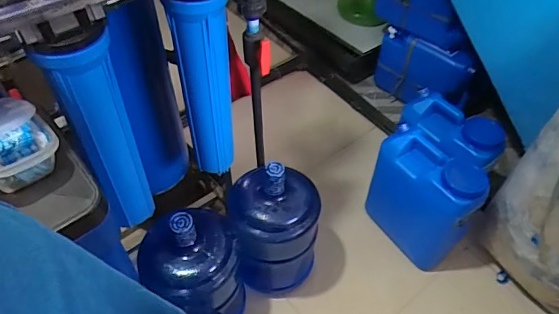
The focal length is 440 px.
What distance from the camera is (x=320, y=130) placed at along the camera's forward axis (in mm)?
1791

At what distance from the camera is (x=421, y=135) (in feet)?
4.18

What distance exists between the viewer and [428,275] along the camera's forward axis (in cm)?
142.0

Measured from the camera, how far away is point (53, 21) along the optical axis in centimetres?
61.9

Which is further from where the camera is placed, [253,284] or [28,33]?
[253,284]

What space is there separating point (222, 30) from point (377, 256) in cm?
97.0

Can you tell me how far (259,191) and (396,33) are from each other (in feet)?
2.99

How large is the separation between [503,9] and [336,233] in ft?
2.87

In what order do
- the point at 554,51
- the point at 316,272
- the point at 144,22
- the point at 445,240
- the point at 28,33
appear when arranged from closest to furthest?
the point at 28,33, the point at 144,22, the point at 554,51, the point at 445,240, the point at 316,272

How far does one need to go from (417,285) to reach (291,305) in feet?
1.39

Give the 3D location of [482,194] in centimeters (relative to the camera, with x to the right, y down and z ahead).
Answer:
(53.1, 9.8, 116.1)

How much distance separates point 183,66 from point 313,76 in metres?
1.01

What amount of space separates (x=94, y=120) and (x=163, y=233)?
382 millimetres

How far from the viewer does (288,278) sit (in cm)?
130.9

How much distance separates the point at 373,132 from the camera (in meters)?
1.76

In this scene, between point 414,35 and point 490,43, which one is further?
point 414,35

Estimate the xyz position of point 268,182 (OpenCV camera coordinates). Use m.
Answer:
(-0.027, 0.065, 1.134)

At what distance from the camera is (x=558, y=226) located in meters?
1.07

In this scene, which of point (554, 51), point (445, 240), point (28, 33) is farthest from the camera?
point (445, 240)

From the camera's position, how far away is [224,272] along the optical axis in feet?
3.55

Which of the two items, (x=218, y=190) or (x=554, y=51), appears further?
(x=218, y=190)

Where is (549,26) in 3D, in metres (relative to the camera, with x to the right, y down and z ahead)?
(0.747, -0.361, 1.206)

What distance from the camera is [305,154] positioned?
1847 millimetres
